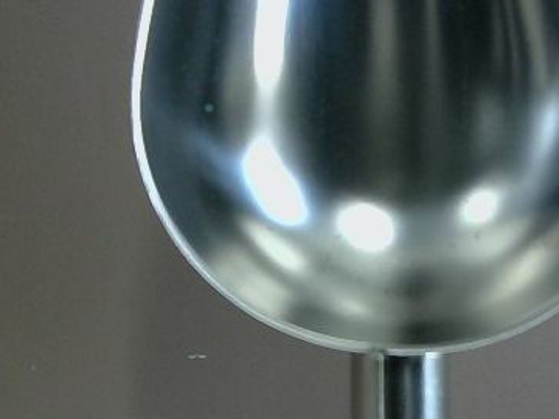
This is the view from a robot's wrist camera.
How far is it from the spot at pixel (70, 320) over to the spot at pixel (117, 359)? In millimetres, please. 19 millimetres
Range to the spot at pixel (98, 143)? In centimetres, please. 22.6 centimetres
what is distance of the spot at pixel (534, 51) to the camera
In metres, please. 0.138 metres
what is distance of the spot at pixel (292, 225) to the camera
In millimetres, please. 138 millimetres
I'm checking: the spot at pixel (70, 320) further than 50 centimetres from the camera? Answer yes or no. no
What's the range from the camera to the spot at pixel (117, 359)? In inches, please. 8.8 inches
